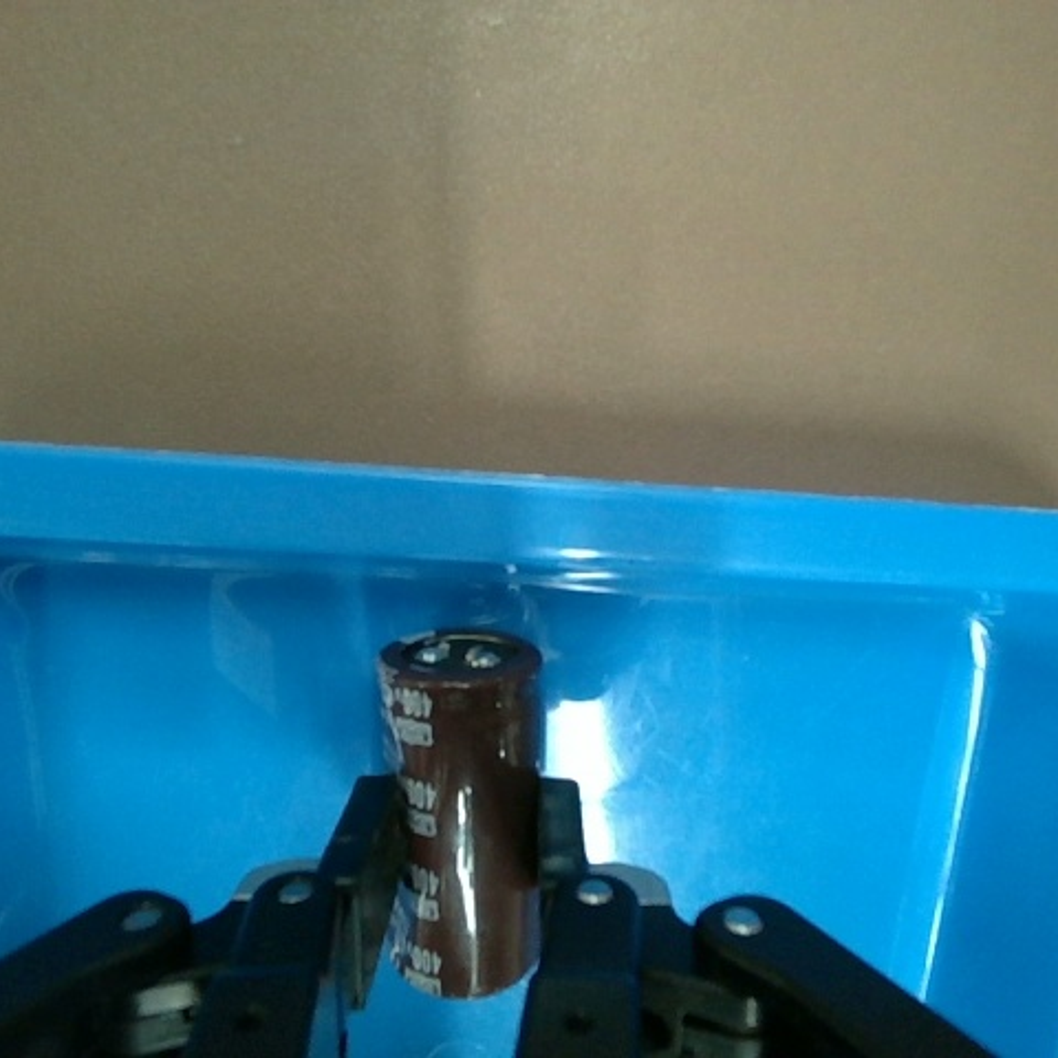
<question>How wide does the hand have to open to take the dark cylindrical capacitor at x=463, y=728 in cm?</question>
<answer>2.2 centimeters</answer>
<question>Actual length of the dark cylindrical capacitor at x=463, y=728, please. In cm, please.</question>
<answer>6.3 centimeters</answer>
